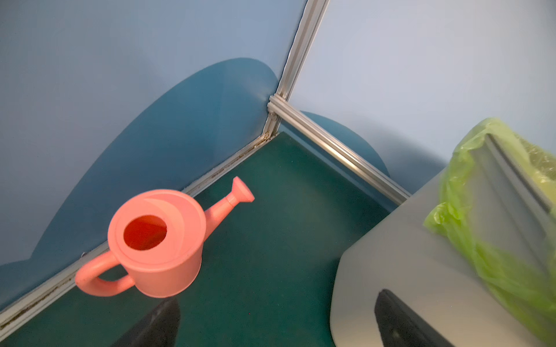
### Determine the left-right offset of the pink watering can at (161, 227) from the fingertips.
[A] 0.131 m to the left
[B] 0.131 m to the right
A

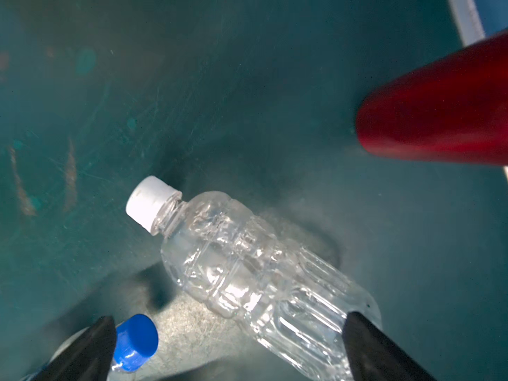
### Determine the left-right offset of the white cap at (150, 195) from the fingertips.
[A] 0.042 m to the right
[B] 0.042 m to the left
B

